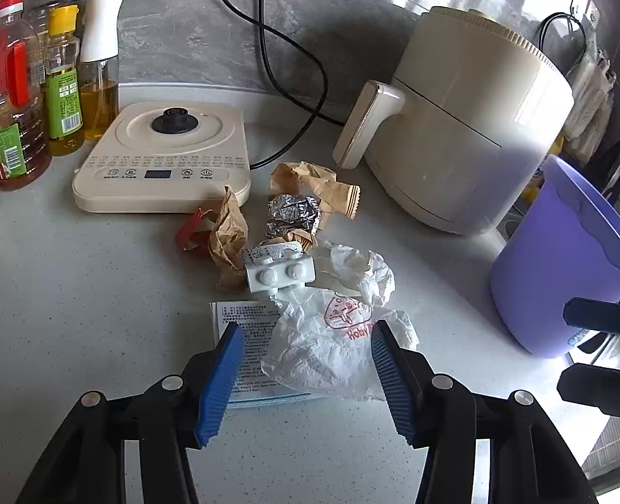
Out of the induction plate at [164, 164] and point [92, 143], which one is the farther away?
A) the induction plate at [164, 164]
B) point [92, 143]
B
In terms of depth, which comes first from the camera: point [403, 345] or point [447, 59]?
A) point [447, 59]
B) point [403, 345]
B
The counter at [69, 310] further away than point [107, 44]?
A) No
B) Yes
A
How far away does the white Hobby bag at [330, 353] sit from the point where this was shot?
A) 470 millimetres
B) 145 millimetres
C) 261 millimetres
B
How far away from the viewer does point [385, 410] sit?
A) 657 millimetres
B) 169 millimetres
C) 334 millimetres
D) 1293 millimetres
B
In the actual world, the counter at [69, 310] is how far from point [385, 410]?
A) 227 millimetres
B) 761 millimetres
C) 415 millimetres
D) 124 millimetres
A
